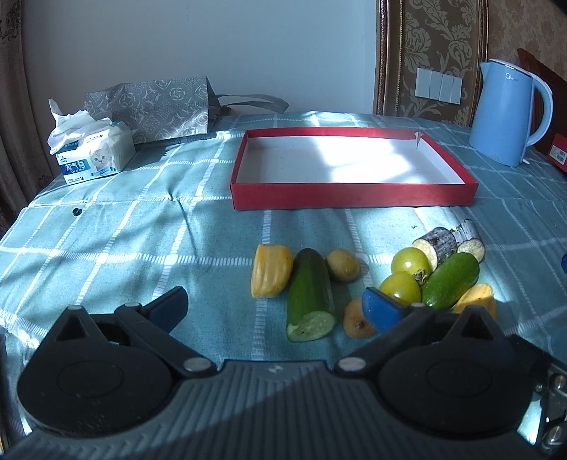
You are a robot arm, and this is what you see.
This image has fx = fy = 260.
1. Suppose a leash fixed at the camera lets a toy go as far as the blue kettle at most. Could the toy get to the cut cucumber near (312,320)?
yes
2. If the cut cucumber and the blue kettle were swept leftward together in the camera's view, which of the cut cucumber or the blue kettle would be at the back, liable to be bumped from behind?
the blue kettle
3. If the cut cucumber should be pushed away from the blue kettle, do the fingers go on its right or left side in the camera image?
right
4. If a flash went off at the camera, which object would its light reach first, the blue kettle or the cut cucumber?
the cut cucumber
